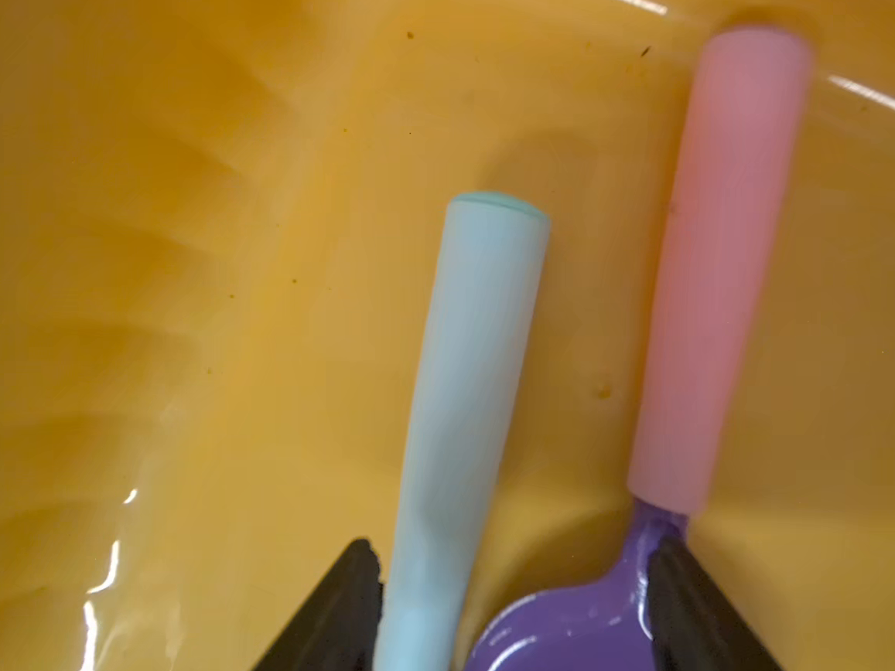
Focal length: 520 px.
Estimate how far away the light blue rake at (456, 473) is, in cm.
10.9
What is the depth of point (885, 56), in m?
0.120
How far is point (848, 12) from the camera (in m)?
0.116
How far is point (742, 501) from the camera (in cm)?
12.3
